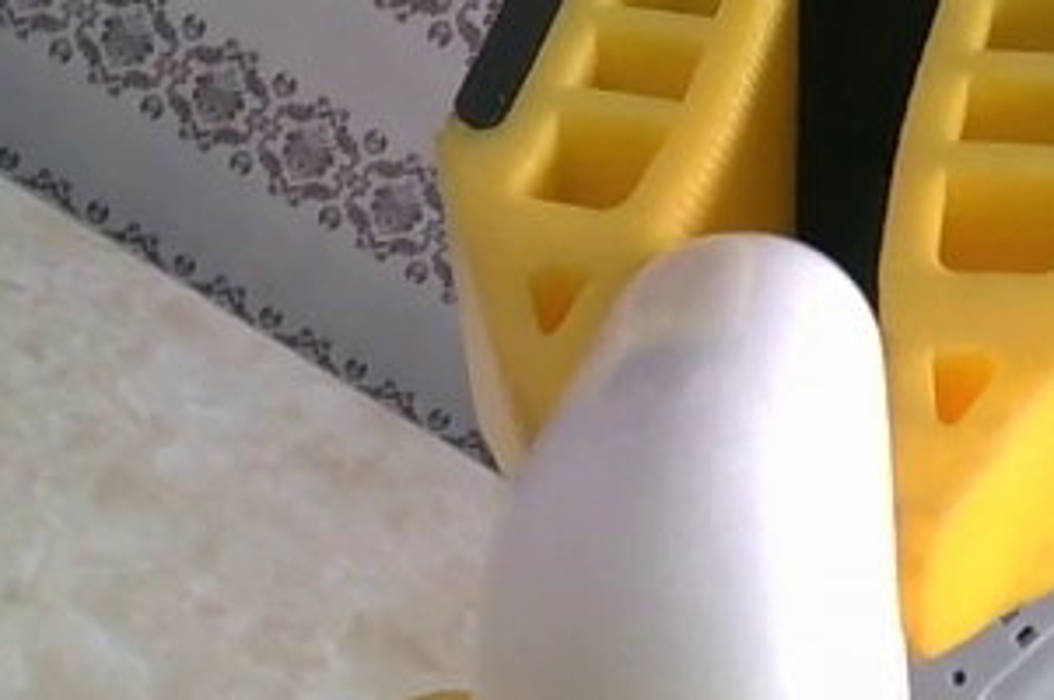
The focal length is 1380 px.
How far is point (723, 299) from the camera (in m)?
0.083
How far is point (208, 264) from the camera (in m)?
0.829
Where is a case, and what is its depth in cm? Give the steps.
Position in the image: (695, 638)
Opposite edges: (477, 663), (905, 663)
Span in pixels = 905 - 477 = 428 px
Physical span: about 2.3 cm
Distance = focal length * physical span / span in pixels = 1380 * 2.3 / 428 = 7.4 cm
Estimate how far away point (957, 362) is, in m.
0.103
